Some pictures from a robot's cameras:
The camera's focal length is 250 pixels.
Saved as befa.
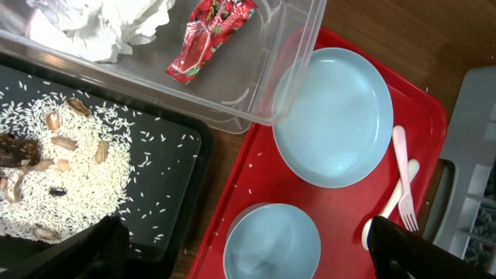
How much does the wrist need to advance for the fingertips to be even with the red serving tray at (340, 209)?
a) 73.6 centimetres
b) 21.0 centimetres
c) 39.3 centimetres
b) 21.0 centimetres
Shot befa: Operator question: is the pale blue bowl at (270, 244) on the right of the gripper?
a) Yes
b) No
a) Yes
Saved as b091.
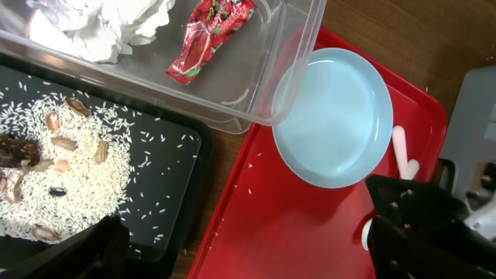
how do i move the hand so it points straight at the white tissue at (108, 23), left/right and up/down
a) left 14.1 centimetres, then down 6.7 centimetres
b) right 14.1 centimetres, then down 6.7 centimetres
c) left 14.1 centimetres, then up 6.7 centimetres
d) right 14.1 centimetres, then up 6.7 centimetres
c) left 14.1 centimetres, then up 6.7 centimetres
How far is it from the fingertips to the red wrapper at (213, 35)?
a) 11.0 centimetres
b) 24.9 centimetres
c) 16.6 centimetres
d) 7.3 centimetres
b) 24.9 centimetres
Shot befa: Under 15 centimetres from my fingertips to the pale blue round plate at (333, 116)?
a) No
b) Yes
a) No
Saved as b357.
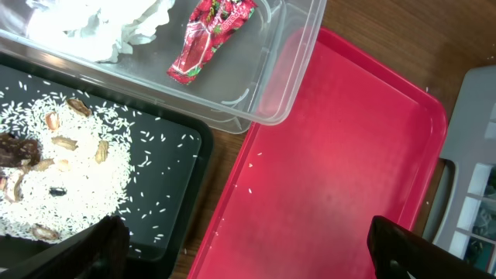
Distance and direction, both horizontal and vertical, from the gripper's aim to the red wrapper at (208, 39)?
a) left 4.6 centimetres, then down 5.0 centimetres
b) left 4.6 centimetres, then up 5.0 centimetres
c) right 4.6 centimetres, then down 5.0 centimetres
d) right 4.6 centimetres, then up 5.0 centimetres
b) left 4.6 centimetres, then up 5.0 centimetres
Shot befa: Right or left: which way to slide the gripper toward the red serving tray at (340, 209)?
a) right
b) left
a) right
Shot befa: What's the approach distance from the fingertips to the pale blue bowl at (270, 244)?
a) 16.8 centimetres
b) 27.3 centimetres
a) 16.8 centimetres
